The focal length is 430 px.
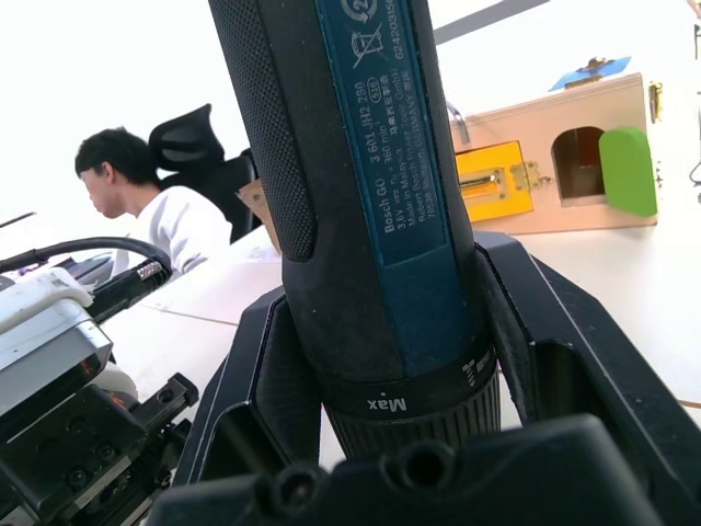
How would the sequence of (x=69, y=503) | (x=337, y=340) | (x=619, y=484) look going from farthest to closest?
(x=69, y=503)
(x=337, y=340)
(x=619, y=484)

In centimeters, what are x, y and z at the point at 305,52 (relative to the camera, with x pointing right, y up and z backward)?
(-0.7, 3.0, -6.1)

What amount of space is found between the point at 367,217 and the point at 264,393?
3.2cm

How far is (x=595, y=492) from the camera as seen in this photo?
0.165ft

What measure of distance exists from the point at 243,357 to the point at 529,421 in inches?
1.85

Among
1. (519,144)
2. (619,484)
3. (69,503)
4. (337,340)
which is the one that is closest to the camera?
(619,484)

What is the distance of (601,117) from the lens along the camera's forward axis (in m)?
0.35

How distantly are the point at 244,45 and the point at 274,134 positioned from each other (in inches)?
0.53

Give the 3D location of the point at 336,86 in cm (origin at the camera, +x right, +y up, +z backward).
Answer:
(-0.2, 2.5, -6.2)

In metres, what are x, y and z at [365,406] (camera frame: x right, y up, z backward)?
(0.003, -0.027, -0.080)

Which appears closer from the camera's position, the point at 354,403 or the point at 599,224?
the point at 354,403

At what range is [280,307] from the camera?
3.31 inches

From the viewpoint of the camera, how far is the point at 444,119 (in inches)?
2.74

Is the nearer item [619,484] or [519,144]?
[619,484]

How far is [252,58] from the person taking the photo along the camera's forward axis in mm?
64

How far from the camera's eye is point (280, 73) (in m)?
0.06

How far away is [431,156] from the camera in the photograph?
6.8 cm

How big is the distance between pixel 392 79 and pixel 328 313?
0.04 m

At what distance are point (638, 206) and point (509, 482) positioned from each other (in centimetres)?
38.2

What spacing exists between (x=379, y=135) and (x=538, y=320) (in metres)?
0.04

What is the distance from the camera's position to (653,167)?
1.123ft

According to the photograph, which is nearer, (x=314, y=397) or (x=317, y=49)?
(x=317, y=49)

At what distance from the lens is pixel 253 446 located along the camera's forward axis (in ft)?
0.21
